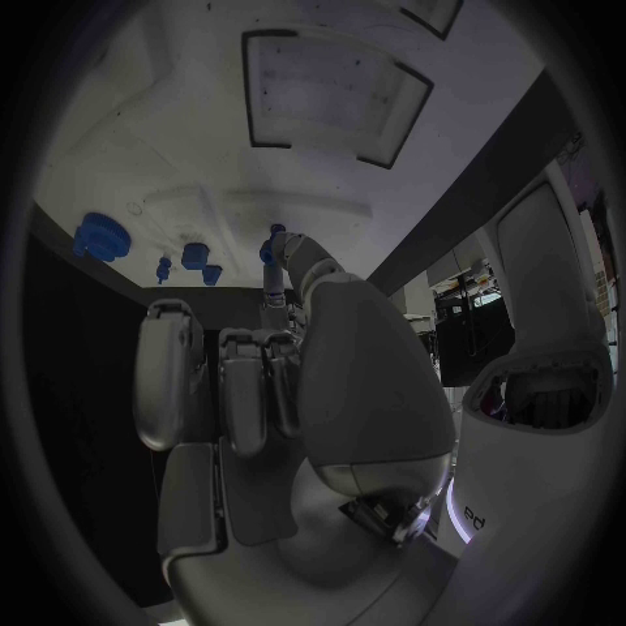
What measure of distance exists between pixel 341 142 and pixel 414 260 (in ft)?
0.58

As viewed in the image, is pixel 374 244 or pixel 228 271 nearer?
pixel 374 244

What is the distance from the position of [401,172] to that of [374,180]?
0.059ft

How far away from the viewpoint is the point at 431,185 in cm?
9.4

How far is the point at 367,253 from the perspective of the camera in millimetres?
178

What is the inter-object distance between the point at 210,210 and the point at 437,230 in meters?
0.20

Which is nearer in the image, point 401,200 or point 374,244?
point 401,200

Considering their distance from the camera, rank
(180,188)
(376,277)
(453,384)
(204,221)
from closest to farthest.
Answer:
(180,188) → (204,221) → (376,277) → (453,384)

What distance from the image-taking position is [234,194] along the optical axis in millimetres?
106

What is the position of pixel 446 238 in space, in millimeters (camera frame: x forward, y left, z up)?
(147, -147, 63)

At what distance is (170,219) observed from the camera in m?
0.11

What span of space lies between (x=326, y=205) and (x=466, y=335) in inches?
44.59

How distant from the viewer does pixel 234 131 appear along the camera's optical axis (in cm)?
6.8

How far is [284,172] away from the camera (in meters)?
0.10

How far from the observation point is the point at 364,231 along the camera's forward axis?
0.452 ft

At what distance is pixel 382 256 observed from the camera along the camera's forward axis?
18.2 centimetres

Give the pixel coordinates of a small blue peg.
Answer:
(269, 253)

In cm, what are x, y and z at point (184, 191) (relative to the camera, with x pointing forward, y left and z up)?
(9.3, 8.7, 6.8)
